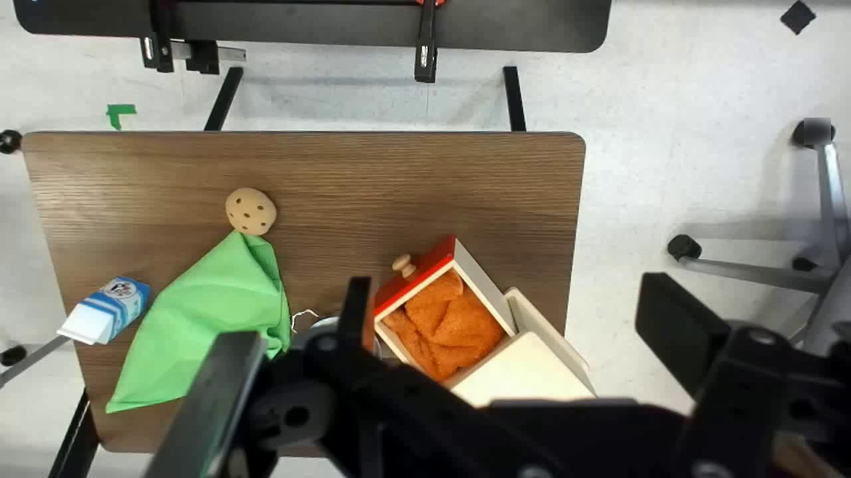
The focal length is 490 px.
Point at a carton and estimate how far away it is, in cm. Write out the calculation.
Pixel: (112, 309)
Edges: (74, 340), (141, 282)
Size in pixels = √((141 − 74)² + (340 − 282)²) = 89 px
True size ≈ 9.4 cm
Depth = focal length × true size / size in pixels = 490 × 9.4 / 89 = 51.8 cm
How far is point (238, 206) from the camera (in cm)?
53.2
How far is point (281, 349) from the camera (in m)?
0.593
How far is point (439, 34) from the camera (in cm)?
48.9
